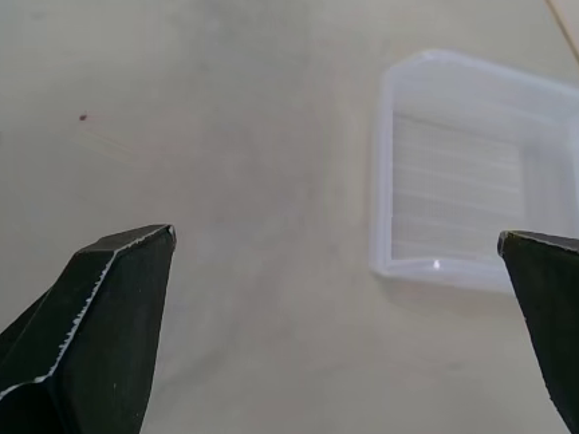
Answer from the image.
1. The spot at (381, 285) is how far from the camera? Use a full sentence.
The distance between the camera and the spot at (381, 285) comes out to 22.4 centimetres.
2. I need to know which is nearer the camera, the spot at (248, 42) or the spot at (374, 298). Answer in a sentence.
Of the spot at (248, 42) and the spot at (374, 298), the one in front from the camera's view is the spot at (374, 298).
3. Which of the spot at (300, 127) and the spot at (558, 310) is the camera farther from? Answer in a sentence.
For the spot at (300, 127) versus the spot at (558, 310), the deeper object is the spot at (300, 127).
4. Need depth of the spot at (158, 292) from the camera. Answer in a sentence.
The estimated depth of the spot at (158, 292) from the camera is 9.7 centimetres.
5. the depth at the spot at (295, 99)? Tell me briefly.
The depth of the spot at (295, 99) is 25.4 centimetres.
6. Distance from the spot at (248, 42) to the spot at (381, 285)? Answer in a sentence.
The estimated distance from the spot at (248, 42) to the spot at (381, 285) is 13.4 centimetres.
